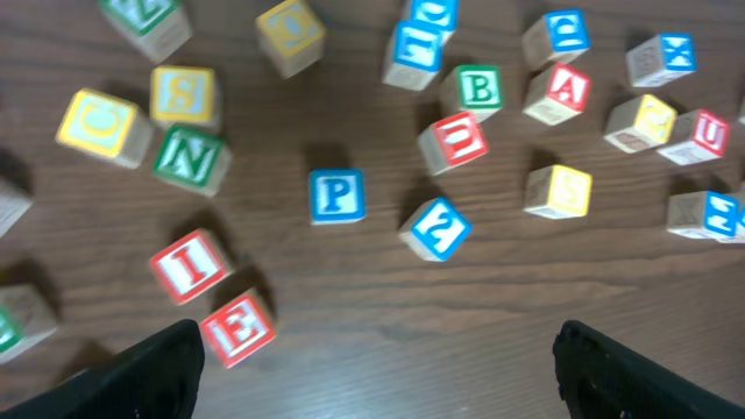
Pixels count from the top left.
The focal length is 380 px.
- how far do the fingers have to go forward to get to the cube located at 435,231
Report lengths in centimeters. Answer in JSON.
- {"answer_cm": 13.1}
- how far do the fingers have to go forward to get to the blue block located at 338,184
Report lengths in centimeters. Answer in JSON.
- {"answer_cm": 13.4}
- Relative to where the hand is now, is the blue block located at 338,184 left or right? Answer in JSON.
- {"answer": "left"}
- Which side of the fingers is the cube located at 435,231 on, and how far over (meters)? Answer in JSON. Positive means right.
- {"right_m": 0.038}
